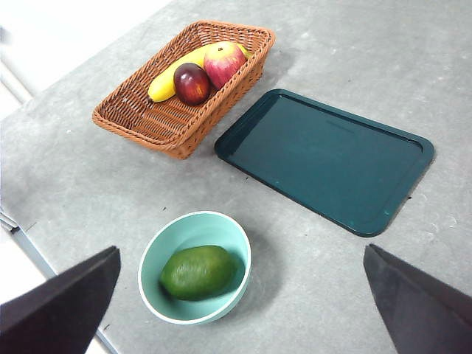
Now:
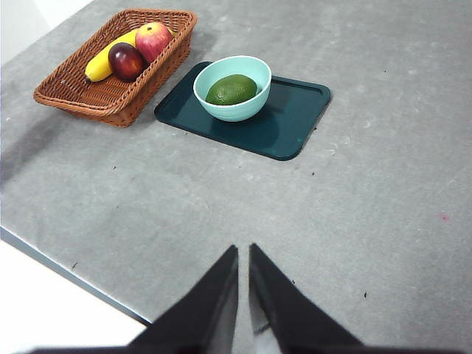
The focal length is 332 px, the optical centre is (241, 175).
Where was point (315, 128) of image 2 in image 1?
[409, 197]
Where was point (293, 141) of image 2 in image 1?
[378, 212]
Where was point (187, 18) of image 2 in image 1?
[264, 36]
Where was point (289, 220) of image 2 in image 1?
[363, 328]
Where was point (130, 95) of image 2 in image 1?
[189, 130]
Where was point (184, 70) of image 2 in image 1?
[254, 96]
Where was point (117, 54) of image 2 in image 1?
[183, 76]
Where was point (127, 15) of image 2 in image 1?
[199, 28]
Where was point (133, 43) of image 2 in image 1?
[201, 64]
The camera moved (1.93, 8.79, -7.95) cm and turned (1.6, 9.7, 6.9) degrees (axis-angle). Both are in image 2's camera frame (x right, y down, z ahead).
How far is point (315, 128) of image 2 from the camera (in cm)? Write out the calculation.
Match in image 1: (409, 197)
Lens distortion: small
Corrected for the turn = (409, 197) rotated by (-1.6, -9.7, -6.9) degrees = (346, 189)
Disparity in y = 189 - 128 = 61 px
Pixels from centre = 189 - 175 = 14 px
Depth = (focal length · move down - pixels from centre · move ahead) / disparity = (332 · 8.79 - 14 · (-7.95)) / 61 = (2918.28 - (-111.3)) / 61 = 3029.58 / 61 = 49.7 cm
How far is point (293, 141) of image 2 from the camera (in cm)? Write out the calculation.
Match in image 1: (378, 212)
Lens distortion: small
Corrected for the turn = (378, 212) rotated by (-1.6, -9.7, -6.9) degrees = (320, 207)
Disparity in y = 207 - 141 = 66 px
Pixels from centre = 207 - 175 = 32 px
Depth = (focal length · move down - pixels from centre · move ahead) / disparity = (332 · 8.79 - 32 · (-7.95)) / 66 = (2918.28 - (-254.4)) / 66 = 3172.68 / 66 = 48.1 cm
